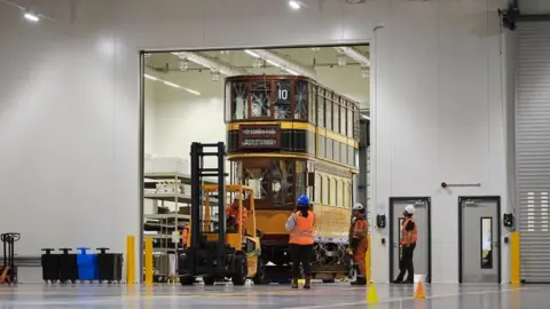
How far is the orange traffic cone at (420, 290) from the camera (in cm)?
1527.3
